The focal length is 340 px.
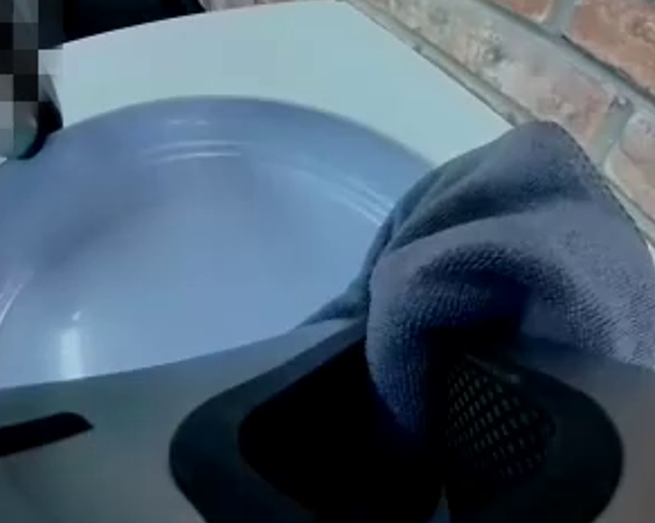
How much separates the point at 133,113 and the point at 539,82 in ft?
0.782

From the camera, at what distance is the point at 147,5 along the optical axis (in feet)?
2.357

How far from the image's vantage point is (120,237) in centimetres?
15.8

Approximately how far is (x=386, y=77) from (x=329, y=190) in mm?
151

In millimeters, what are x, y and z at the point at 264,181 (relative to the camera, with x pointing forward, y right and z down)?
(160, -31, -37)

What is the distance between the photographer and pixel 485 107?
21.8 centimetres

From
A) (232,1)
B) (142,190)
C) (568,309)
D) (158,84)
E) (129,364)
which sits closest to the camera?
(568,309)

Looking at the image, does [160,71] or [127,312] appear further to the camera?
[160,71]

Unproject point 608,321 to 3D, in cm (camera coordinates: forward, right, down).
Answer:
(8.0, 7.8, 2.3)

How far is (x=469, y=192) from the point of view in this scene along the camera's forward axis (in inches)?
4.04

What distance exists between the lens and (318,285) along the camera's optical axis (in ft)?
0.486

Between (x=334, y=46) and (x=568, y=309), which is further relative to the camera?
(x=334, y=46)

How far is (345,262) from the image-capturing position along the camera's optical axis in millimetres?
149

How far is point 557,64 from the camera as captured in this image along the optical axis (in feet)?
0.500

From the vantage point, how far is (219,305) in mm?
148

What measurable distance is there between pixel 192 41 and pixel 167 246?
220 millimetres

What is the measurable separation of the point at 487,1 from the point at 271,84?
176 mm

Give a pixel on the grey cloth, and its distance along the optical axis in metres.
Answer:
[521, 251], 0.088 metres
